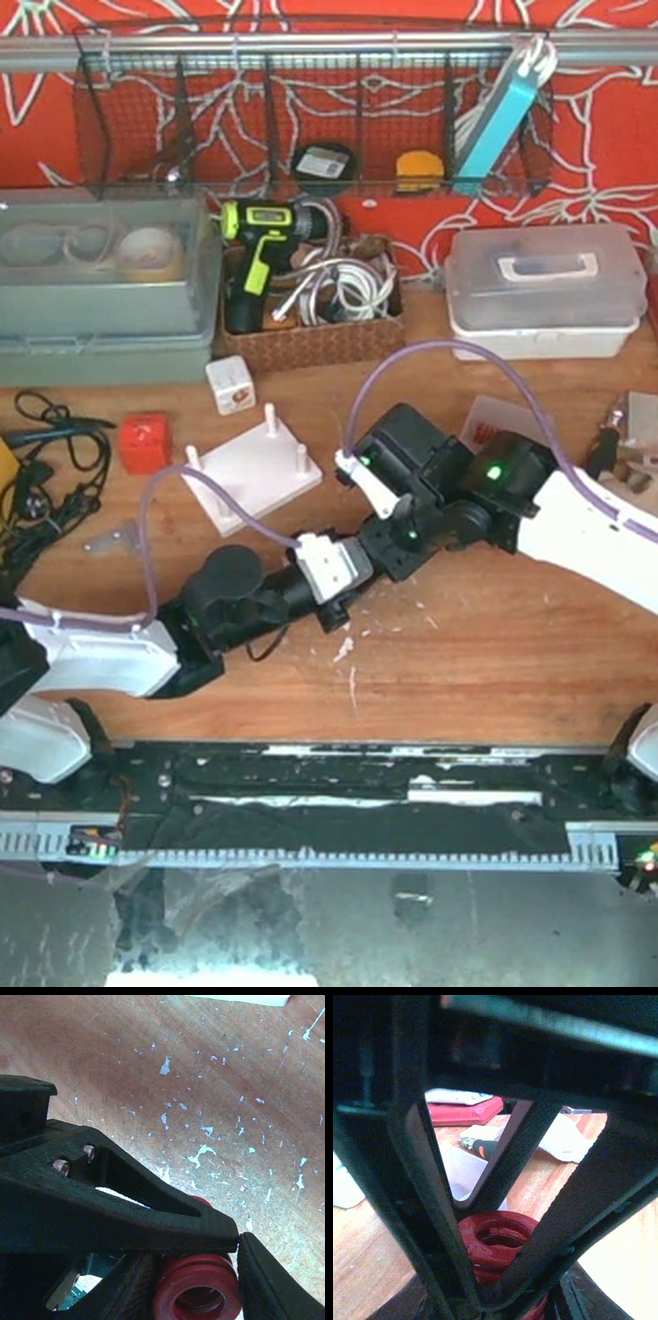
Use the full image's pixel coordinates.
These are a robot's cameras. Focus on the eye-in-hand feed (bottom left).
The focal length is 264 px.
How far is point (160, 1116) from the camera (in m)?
0.267
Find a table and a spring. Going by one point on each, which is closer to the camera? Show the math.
Table: at (252, 1097), depth ≈ 26.0 cm
Spring: at (197, 1293), depth ≈ 9.2 cm
Depths: 9.2 < 26.0
Answer: spring
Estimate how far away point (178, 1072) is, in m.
0.265
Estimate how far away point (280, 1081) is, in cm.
25.8
